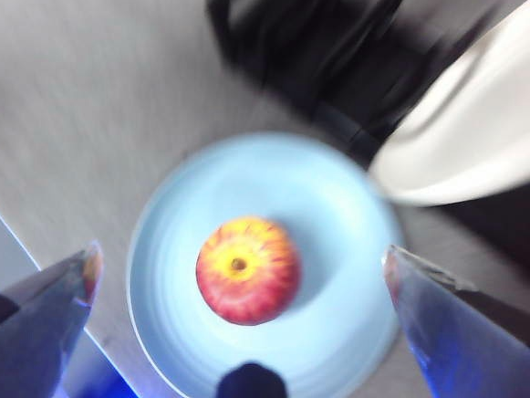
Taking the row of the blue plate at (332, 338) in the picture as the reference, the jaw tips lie above it.
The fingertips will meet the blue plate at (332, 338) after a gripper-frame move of 6 centimetres to the right, 14 centimetres down and 11 centimetres forward.
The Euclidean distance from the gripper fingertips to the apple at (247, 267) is 12 centimetres.
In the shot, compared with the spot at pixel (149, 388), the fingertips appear higher.
